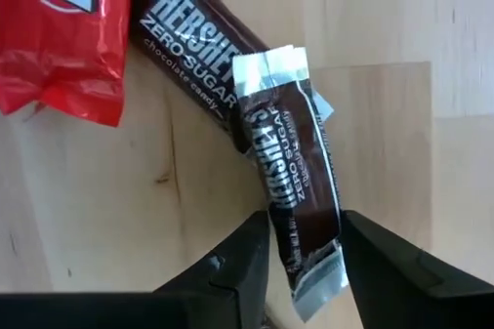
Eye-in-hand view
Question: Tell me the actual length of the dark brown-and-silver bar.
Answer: 77 mm.

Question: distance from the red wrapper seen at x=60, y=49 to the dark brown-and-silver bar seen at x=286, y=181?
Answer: 64 mm.

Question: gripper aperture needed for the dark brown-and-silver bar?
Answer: 20 mm.

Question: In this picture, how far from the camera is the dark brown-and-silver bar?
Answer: 91 mm.

